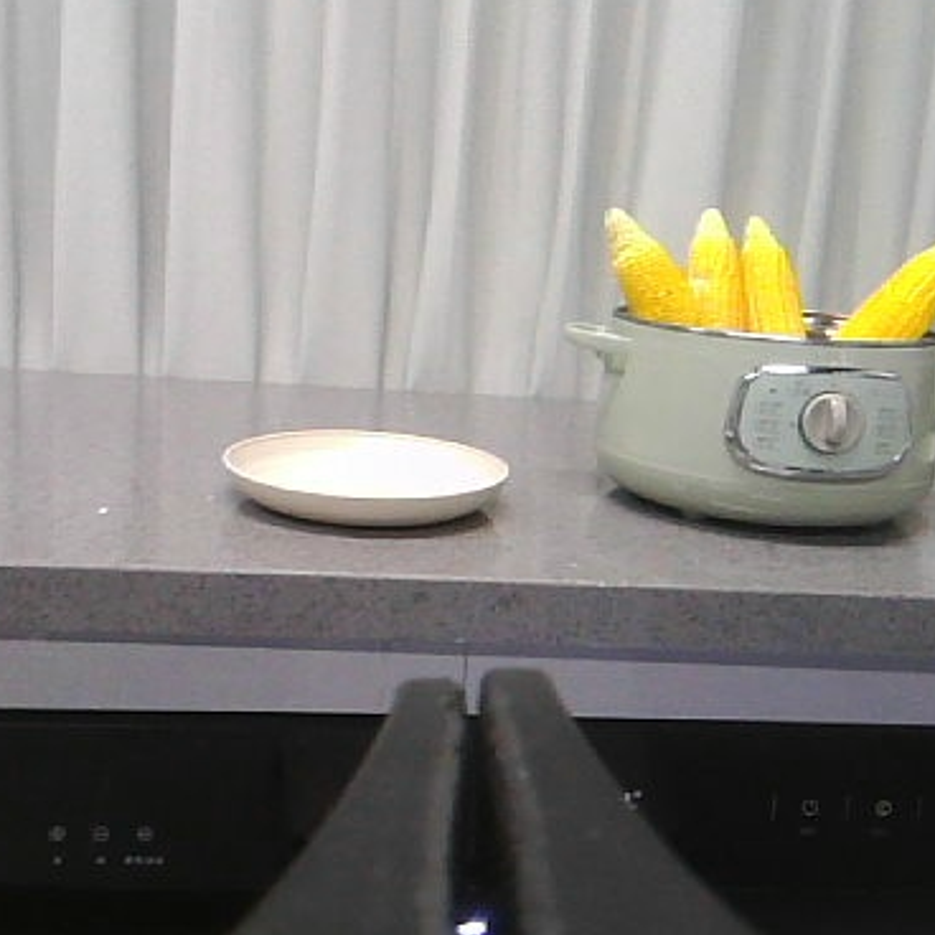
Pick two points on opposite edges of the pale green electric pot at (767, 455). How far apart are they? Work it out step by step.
Physical size ≈ 12.2 cm
Opposite edges: (766, 521), (771, 336)
Apparent size = √((771 - 766)² + (521 - 336)²) = 185 px
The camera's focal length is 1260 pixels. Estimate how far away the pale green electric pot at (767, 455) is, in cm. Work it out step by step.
Distance = focal length × physical size / apparent size = 1260 × 12.2 / 185 = 83.1 cm
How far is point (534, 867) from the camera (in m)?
0.08
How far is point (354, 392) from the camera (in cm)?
133.3
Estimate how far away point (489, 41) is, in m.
1.23
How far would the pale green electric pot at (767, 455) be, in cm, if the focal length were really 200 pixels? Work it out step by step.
Distance = focal length × physical size / apparent size = 200 × 12.2 / 185 = 13.2 cm
